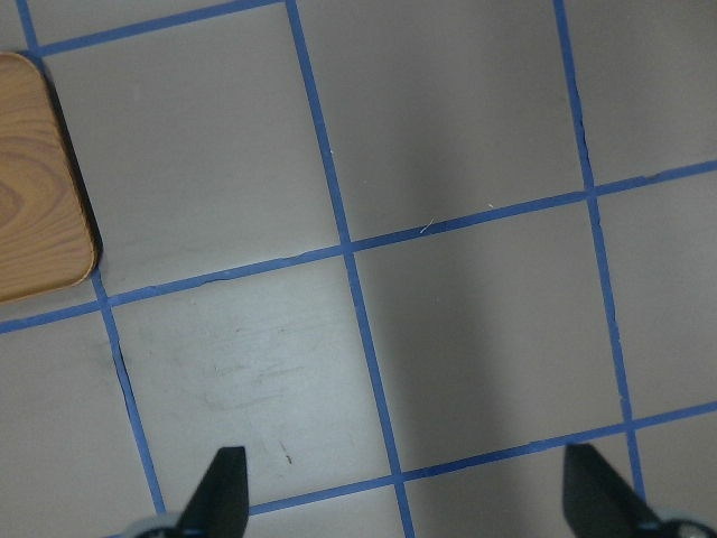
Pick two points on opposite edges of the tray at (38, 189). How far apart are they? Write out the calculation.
Real span ~ 19.2 cm
Edges: (51, 84), (51, 290)
Span in pixels = 290 - 84 = 206 px
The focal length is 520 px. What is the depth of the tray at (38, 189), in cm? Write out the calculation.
Depth = focal length * real span / span in pixels = 520 * 19.2 / 206 = 48.5 cm
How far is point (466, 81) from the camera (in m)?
0.484
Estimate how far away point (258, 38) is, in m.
0.476
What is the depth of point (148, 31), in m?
0.474
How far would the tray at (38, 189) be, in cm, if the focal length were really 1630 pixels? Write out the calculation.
Depth = focal length * real span / span in pixels = 1630 * 19.2 / 206 = 151.9 cm
